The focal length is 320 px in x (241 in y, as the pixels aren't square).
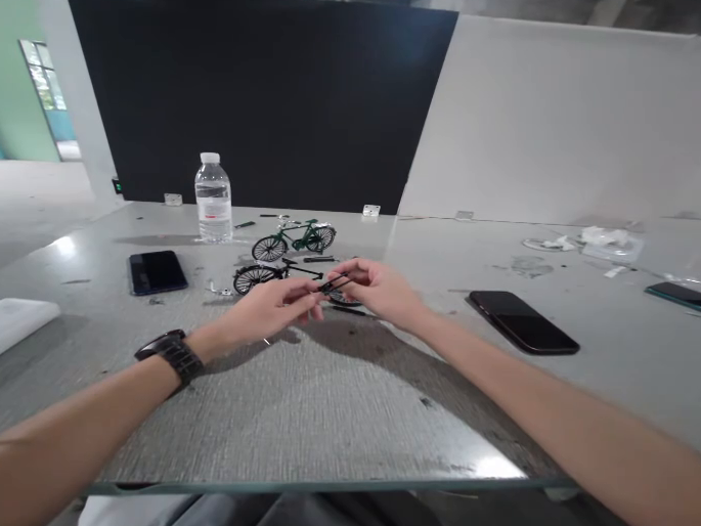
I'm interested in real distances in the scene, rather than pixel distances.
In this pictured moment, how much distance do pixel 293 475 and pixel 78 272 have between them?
1.611 feet

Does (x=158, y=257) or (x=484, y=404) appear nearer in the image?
(x=484, y=404)

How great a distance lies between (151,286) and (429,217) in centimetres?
79.4

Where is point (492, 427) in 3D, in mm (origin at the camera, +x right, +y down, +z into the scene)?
(125, 197, 312)

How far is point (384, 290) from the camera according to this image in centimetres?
37.8

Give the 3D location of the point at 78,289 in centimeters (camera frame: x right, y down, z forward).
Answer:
(-39.5, 5.1, 41.5)

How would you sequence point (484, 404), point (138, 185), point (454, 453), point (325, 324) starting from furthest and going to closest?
point (138, 185)
point (325, 324)
point (484, 404)
point (454, 453)

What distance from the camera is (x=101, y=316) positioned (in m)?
0.36

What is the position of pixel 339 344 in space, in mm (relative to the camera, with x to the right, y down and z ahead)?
(-16, 129, 387)

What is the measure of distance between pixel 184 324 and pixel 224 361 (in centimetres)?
9.4

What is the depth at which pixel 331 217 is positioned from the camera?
2.957ft

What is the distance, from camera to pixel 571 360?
0.43 m

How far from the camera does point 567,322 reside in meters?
0.52

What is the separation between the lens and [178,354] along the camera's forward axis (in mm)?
267

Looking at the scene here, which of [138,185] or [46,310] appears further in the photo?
[138,185]

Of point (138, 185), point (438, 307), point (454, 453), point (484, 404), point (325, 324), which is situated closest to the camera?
point (454, 453)

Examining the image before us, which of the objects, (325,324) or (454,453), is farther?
(325,324)

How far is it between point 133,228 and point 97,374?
19.60 inches

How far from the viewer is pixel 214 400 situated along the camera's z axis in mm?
286

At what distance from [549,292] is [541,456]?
394mm

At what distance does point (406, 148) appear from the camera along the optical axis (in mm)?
851

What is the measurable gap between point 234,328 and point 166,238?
0.43 m

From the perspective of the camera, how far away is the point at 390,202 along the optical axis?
94.3 centimetres
